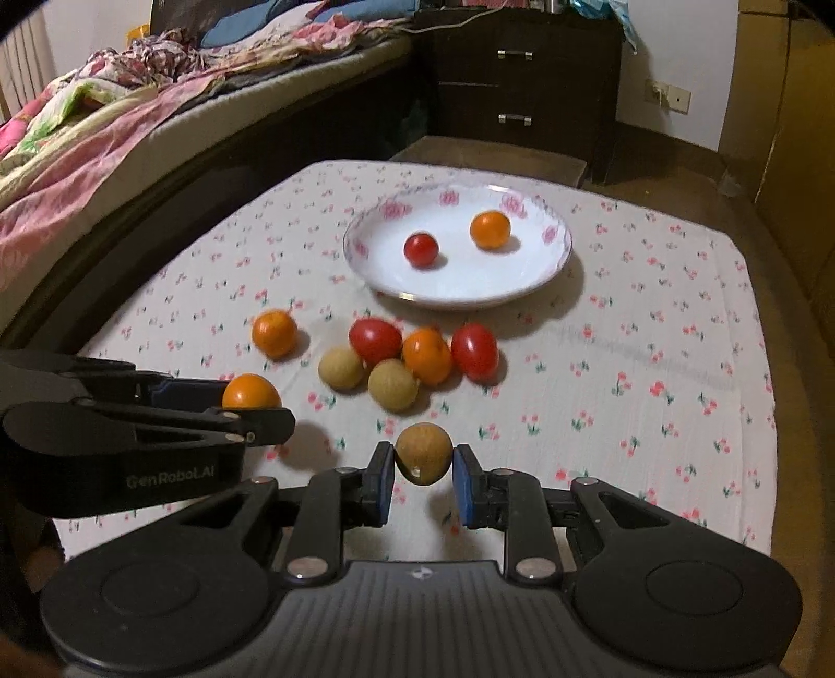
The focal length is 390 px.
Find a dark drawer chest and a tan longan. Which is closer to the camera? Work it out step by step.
Dark drawer chest: at (522, 79), depth ≈ 82.5 cm
Tan longan: at (423, 452), depth ≈ 14.0 cm
Depths: 14.0 < 82.5
Closer: tan longan
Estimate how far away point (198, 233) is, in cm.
45.4
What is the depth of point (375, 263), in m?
0.32
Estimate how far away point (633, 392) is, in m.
0.23
